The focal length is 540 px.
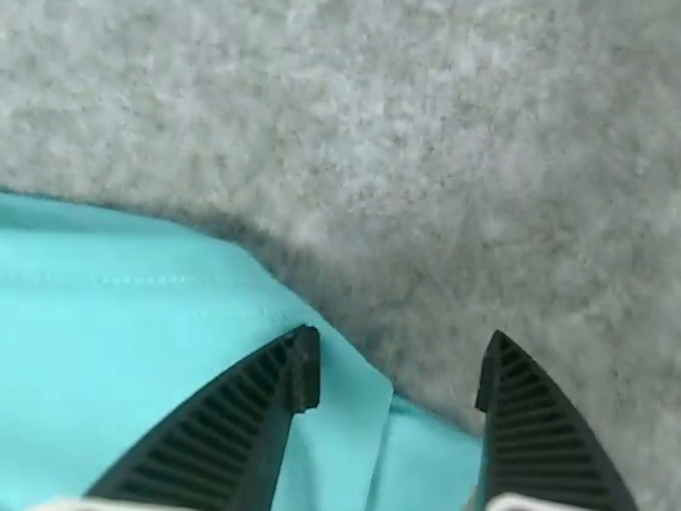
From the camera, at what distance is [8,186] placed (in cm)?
12.4

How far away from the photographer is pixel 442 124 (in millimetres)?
128

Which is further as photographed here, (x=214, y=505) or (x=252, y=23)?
(x=252, y=23)

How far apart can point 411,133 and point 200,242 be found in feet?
0.184

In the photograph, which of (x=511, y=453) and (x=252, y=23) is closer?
(x=511, y=453)

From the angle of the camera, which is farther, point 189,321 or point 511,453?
point 189,321

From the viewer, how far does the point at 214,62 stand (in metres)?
0.123

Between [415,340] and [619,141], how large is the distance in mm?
71

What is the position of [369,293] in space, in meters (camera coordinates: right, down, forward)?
(0.007, 0.009, 0.134)

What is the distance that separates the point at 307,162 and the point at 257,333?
0.139ft

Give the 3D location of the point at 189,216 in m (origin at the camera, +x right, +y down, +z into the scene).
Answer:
(-0.035, -0.009, 0.128)

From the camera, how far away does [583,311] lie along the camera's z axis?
0.456 feet

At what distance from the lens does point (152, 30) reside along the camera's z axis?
0.121 metres

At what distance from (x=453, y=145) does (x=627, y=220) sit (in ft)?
0.163

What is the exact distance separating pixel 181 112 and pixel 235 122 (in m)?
0.012

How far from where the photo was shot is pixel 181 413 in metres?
0.096

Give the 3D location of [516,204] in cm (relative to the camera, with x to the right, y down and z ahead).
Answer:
(4.4, -1.3, 13.3)

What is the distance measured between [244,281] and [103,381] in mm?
40

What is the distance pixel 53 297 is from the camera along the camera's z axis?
0.124 meters

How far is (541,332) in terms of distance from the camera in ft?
0.457

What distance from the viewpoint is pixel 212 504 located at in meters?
0.080
